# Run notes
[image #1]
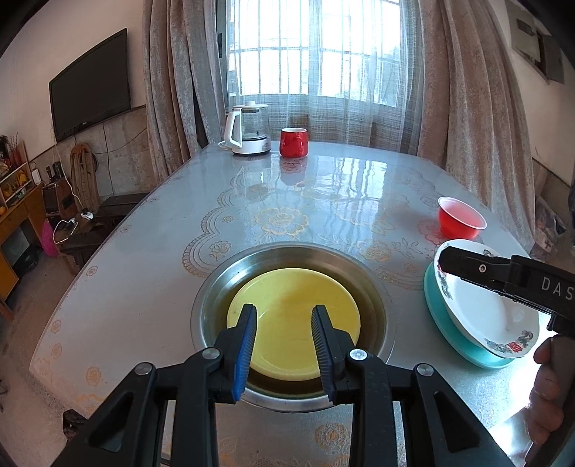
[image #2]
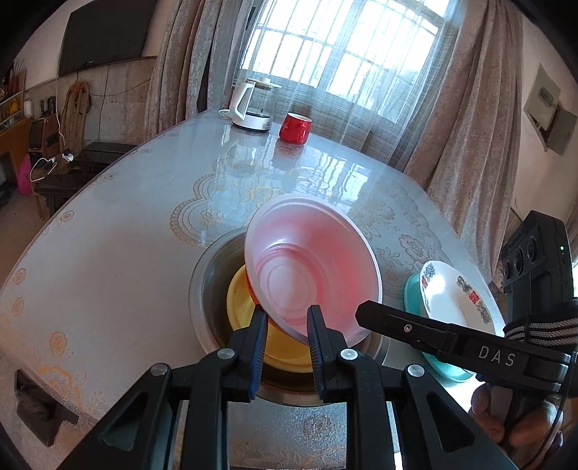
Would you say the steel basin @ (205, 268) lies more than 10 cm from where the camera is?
yes
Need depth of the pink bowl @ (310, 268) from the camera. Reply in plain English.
It's roughly 20.0 cm from the lens.
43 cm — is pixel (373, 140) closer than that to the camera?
no
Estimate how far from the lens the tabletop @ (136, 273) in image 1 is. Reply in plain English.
I'd estimate 27.7 cm.
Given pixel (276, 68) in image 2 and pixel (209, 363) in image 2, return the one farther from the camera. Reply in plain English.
Pixel (276, 68) in image 2 is the more distant one.
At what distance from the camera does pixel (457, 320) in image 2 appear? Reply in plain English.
Roughly 26.8 cm.
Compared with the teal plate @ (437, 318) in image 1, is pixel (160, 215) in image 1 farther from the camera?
yes
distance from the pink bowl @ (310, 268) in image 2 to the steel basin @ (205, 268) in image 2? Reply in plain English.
I'd say 9.2 cm.
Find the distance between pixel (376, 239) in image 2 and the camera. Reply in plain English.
The camera is 38.2 cm from pixel (376, 239) in image 2.
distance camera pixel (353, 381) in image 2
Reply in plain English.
Approximately 6.6 cm.
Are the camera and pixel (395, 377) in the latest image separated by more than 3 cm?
yes
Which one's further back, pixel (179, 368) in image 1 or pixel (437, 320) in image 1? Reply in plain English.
Pixel (437, 320) in image 1 is the farther one.
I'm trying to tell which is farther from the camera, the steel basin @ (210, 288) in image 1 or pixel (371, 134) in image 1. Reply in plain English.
Pixel (371, 134) in image 1, I'd say.
